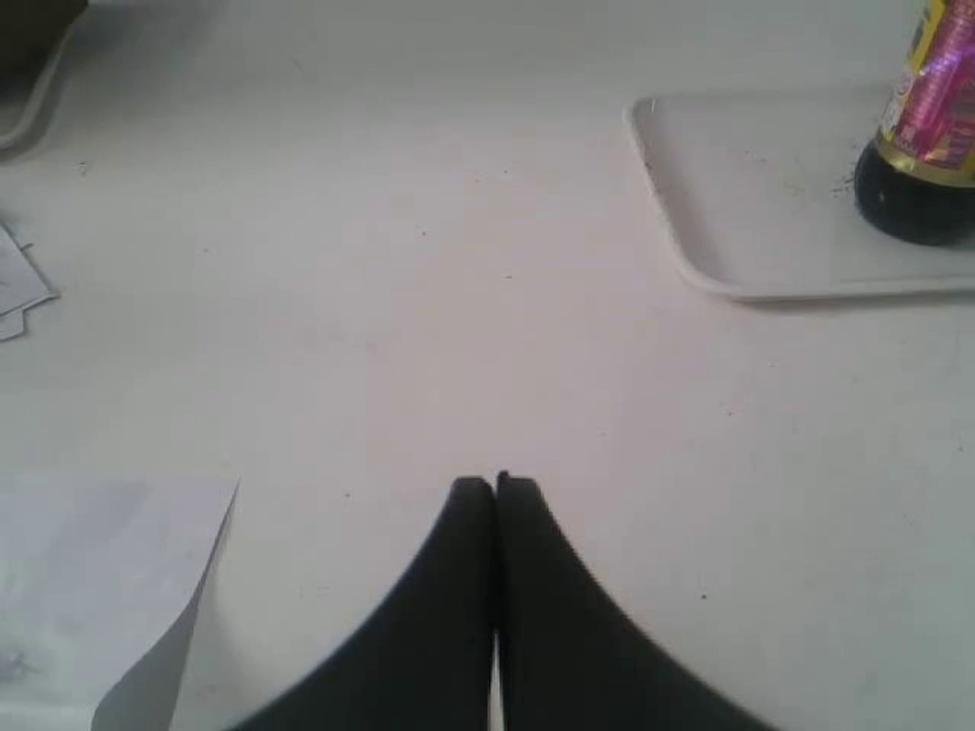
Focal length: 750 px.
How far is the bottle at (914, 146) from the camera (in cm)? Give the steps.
True span ≈ 9.5 cm
Edges: (914, 37), (914, 241)
Span in pixels = 241 - 37 = 204 px
Depth = focal length × true span / span in pixels = 750 × 9.5 / 204 = 34.9 cm
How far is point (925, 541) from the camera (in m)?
0.257
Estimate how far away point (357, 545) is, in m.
0.258
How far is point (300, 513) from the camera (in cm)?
26.8
